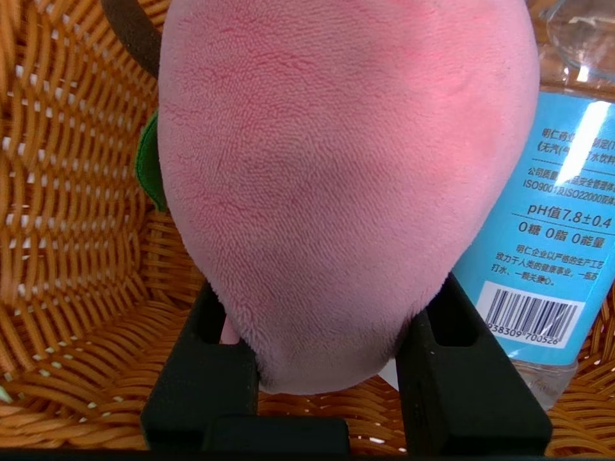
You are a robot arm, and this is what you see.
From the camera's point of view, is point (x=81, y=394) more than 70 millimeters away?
yes
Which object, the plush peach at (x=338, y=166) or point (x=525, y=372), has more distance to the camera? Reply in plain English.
Between the plush peach at (x=338, y=166) and point (x=525, y=372), the object deeper in the scene is point (x=525, y=372).
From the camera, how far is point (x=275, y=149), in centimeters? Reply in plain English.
Point (x=275, y=149) lies at roughly 6.7 centimeters from the camera.
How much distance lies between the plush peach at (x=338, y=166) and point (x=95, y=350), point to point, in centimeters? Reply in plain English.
The Euclidean distance from the plush peach at (x=338, y=166) to point (x=95, y=350) measures 13.1 centimeters.
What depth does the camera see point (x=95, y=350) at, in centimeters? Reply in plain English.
Point (x=95, y=350) sits 15.0 centimeters from the camera.
